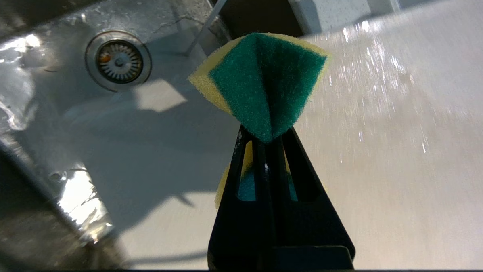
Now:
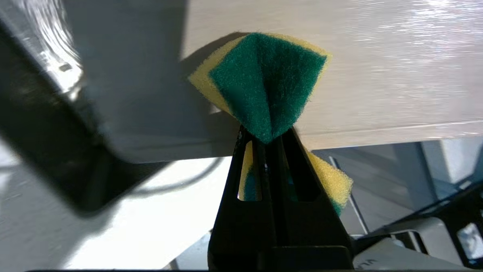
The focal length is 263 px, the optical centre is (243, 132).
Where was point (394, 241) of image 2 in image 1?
out of view
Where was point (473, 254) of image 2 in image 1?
out of view
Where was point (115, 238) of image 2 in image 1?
out of view
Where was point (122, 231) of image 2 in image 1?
out of view
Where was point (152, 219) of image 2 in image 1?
out of view
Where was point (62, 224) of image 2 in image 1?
out of view
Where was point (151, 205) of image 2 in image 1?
out of view
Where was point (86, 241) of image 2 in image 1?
out of view
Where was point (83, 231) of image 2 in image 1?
out of view
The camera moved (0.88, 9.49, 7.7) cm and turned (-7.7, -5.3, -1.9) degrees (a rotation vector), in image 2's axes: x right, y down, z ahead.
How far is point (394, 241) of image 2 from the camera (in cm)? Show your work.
Same point in image 1: out of view, so can't triangulate
Estimated depth ~ 40.7 cm
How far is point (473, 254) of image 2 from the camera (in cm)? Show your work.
Same point in image 1: out of view, so can't triangulate
Estimated depth ~ 44.5 cm
